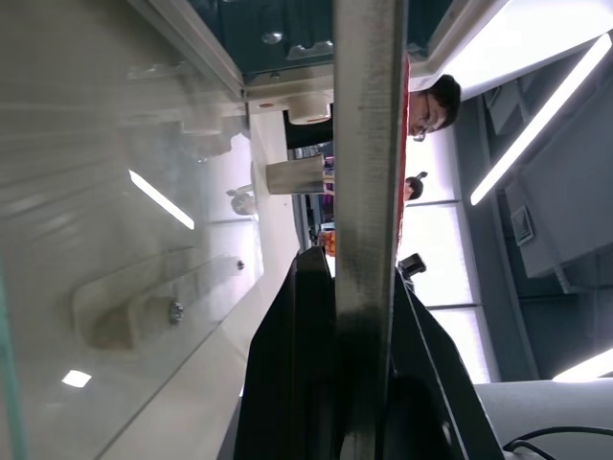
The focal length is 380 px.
Depth-wise, of the point at <363, 329> and the point at <149, 27>, the nearer is the point at <363, 329>.
distance from the point at <407, 355> to the point at <149, 27> is roughly 0.194 meters
Between the point at <467, 38> and the point at <208, 45>, the one that comes first in depth is the point at <208, 45>.
Of the two, the point at <113, 337> and the point at <213, 67>, the farther is the point at <213, 67>.
